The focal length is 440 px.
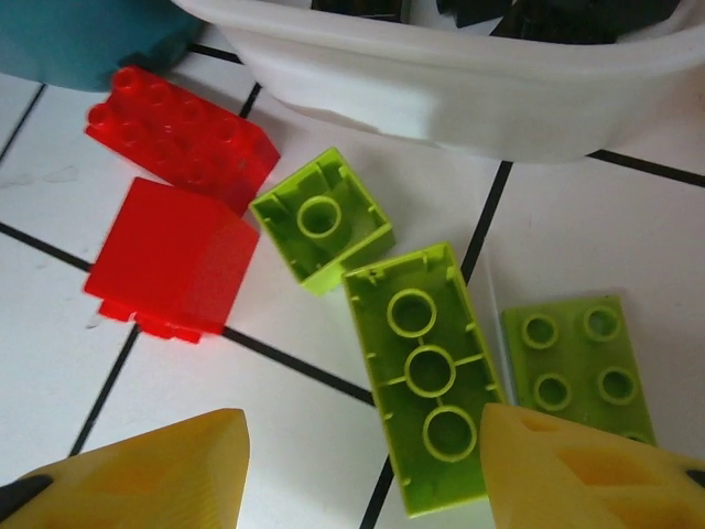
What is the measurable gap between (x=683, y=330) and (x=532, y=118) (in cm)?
7.6

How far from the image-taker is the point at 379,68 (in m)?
0.10

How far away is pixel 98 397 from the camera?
0.15m

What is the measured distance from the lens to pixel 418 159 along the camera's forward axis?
150 mm

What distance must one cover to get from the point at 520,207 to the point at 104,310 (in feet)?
0.43

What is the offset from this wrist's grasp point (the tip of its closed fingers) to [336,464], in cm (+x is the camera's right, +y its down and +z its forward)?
(-0.7, 2.5, 3.9)

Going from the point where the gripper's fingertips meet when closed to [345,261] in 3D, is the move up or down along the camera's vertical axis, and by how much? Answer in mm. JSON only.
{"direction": "up", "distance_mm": 37}

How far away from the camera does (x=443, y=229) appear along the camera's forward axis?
14.3 centimetres

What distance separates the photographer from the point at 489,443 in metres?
0.09

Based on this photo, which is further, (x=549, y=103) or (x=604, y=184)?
(x=604, y=184)

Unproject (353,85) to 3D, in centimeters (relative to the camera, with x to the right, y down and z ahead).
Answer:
(0.0, -4.9, 11.5)

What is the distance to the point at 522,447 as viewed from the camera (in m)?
0.07

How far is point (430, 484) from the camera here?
0.11 meters

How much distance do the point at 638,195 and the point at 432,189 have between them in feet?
0.21

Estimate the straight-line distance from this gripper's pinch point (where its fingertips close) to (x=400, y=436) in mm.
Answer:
23

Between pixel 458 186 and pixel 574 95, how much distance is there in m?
0.06

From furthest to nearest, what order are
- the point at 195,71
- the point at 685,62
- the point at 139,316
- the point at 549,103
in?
the point at 195,71 > the point at 139,316 > the point at 549,103 > the point at 685,62

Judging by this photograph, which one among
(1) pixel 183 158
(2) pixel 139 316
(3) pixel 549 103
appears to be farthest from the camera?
(1) pixel 183 158

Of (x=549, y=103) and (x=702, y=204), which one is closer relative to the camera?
(x=549, y=103)

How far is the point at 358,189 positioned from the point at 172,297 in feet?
0.20

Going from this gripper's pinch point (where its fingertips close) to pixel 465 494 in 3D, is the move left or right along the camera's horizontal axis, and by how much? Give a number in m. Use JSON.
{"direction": "right", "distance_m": 0.025}

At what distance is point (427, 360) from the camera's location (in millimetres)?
118

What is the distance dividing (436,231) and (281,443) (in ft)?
0.28

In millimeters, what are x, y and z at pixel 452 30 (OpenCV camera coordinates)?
(36, -87, 157)

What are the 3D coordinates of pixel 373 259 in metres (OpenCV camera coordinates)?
(0.007, -0.003, 0.138)

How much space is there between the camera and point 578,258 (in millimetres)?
133
